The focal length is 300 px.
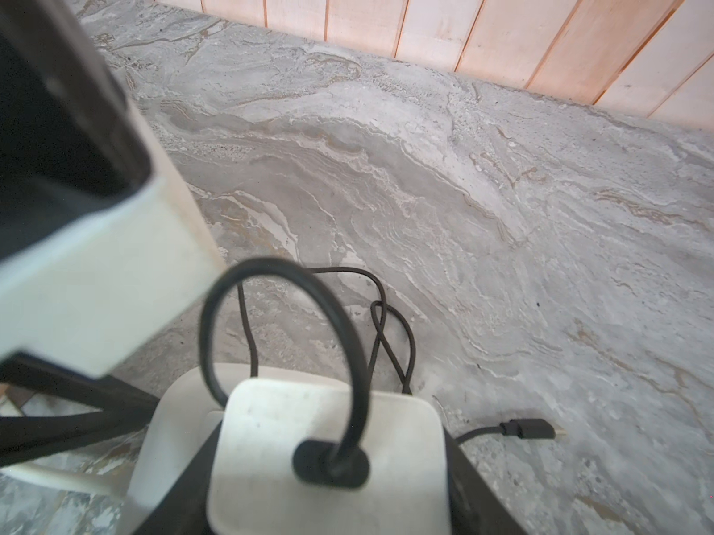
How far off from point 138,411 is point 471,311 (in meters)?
0.18

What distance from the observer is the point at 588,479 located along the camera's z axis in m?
0.16

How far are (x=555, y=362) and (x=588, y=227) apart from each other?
0.10m

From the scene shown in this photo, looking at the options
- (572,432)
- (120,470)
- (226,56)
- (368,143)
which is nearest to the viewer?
(120,470)

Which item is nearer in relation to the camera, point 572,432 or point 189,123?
point 572,432

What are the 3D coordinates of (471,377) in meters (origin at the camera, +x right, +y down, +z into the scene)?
(0.060, 0.056, 0.175)

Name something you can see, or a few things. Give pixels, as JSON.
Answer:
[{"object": "black cable", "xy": [246, 314]}, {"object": "white block plug", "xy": [327, 454]}]

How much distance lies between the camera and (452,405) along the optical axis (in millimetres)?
167

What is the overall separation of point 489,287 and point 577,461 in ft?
0.29

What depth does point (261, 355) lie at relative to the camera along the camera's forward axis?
6.30 inches

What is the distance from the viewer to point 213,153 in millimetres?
213

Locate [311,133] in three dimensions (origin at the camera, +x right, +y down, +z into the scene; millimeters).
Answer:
(-38, -101, 235)

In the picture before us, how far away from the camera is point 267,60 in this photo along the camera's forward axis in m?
0.27

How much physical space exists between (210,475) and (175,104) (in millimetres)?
266

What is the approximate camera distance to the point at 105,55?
24.1 centimetres

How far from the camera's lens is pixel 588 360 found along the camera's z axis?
0.625ft

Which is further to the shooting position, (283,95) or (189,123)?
(283,95)

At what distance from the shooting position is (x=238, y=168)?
0.21 metres
